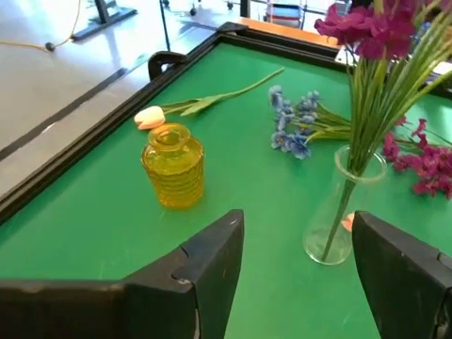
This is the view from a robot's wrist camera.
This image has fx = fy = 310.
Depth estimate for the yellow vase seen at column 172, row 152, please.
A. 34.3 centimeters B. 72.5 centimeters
A.

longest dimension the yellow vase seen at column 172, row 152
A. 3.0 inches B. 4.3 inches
B.

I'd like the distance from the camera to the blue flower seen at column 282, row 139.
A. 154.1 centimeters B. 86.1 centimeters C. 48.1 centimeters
C.

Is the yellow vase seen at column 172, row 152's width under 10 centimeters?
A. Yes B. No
A.

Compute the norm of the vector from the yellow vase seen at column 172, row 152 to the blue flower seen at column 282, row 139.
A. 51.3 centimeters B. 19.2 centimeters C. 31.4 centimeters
B.

